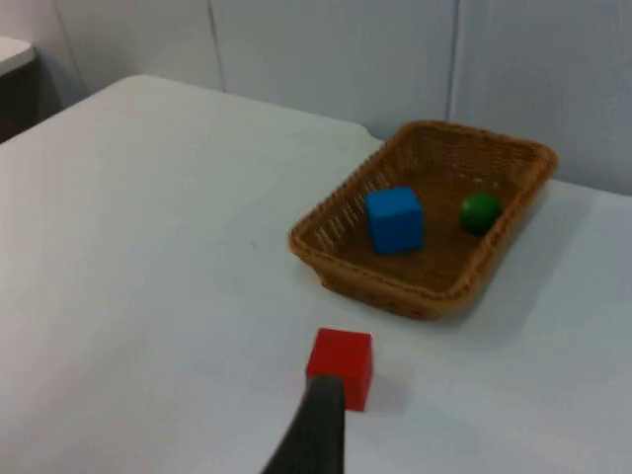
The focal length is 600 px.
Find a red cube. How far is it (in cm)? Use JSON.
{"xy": [341, 353], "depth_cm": 50.2}
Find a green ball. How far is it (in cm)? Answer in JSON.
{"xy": [481, 209], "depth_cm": 63.9}
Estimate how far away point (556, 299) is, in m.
0.597
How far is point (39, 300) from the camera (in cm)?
66.2
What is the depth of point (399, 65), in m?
0.811
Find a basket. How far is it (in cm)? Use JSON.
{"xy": [448, 162], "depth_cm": 75.7}
